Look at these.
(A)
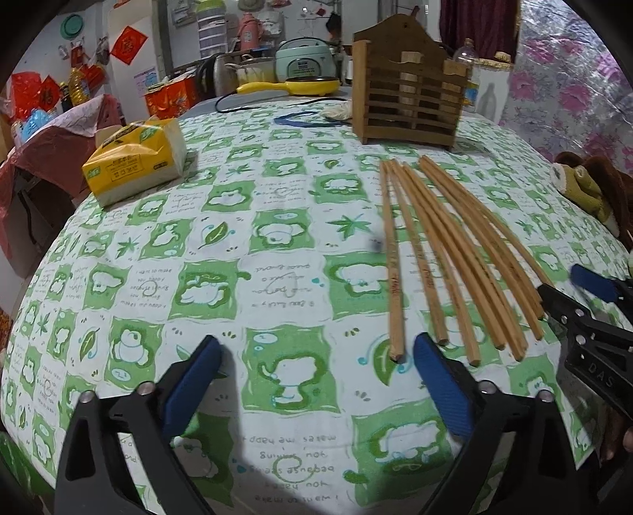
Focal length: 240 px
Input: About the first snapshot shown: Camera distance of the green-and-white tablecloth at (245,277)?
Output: 14.0 centimeters from the camera.
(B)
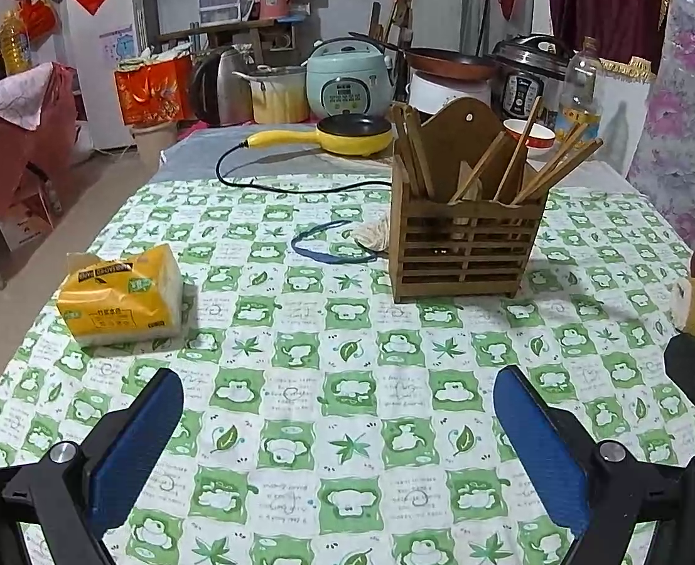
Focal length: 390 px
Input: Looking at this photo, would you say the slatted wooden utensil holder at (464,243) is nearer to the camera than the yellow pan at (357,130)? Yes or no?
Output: yes
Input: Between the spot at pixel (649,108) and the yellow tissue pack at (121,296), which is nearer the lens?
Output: The yellow tissue pack at (121,296), by the look of it.
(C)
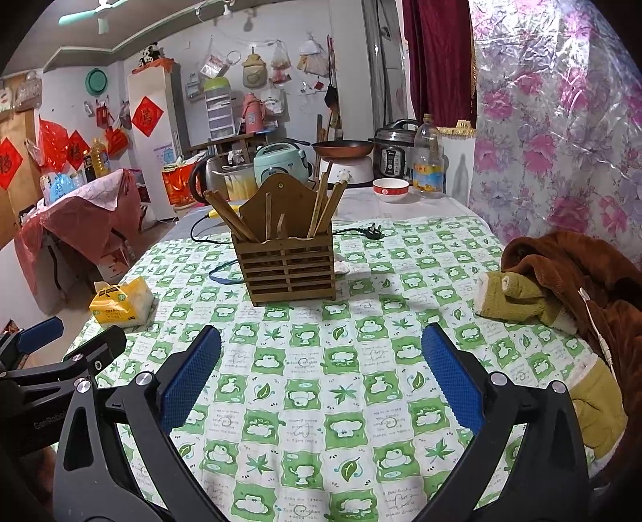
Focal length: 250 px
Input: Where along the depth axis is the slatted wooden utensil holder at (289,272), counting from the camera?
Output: It's roughly 37.2 centimeters from the lens.
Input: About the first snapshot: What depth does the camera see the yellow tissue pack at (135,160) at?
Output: Roughly 18.3 centimeters.
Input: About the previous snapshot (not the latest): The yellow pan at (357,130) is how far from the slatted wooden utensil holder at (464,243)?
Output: Roughly 43.5 centimeters.
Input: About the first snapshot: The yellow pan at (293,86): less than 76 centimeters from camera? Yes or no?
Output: yes
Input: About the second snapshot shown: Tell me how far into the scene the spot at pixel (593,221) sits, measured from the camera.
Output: It's roughly 52.7 centimeters from the lens.
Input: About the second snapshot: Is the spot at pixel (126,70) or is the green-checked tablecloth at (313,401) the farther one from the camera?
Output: My answer is the spot at pixel (126,70).
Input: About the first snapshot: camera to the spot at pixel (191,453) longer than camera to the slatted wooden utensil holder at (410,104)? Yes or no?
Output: no
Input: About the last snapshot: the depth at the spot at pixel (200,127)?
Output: 212.1 centimeters, roughly.
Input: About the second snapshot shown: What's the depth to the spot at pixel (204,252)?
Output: That's 45.5 centimeters.
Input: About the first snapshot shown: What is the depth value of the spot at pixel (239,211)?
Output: It's about 18.1 centimeters away.
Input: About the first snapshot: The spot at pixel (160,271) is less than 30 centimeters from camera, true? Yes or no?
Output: yes
